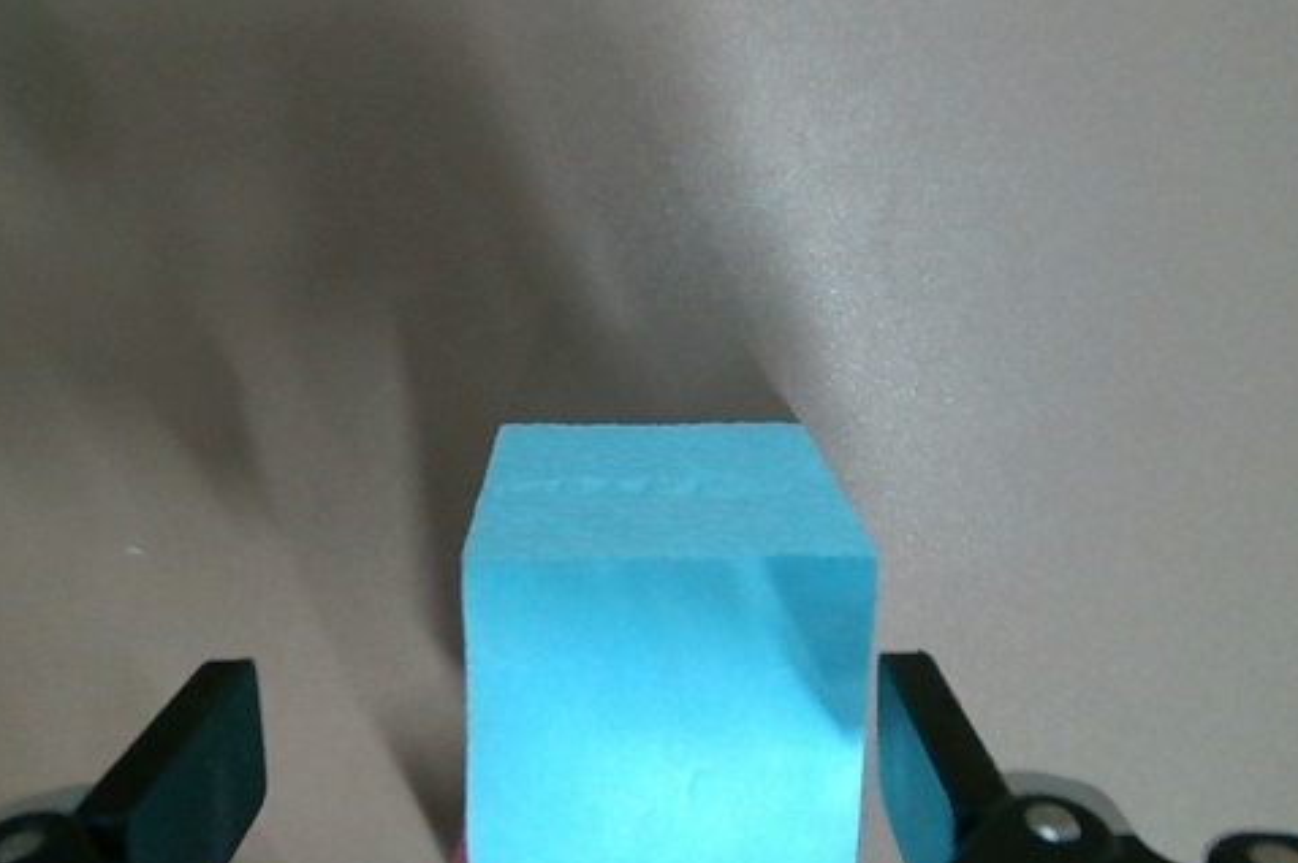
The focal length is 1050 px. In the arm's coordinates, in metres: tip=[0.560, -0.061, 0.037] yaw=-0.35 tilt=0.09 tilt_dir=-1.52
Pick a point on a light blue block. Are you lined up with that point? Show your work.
Light blue block: pixel (669, 582)
Spot straight below the gripper: (572, 682)
Error right in the image ≈ 0.014 m
Error up in the image ≈ 0.023 m
Image right, in the arm's axes = (cos(yaw), sin(yaw)) = (cos(-0.35), sin(-0.35)) = (0.939, -0.343)
Image up, in the arm's axes = (-sin(yaw), cos(yaw)) = (0.343, 0.939)
Move = error right × image right + error up × image up = 0.014 × (0.939, -0.343) + 0.023 × (0.343, 0.939) = (0.021, 0.017) m
Target = tip + move = (0.560, -0.061) + (0.021, 0.017) = (0.581, -0.044) m
Distance to move = √(0.021² + 0.017²) = 0.027 m
Lined up (within 0.02 m)? 0.027 ≥ 0.02, so no
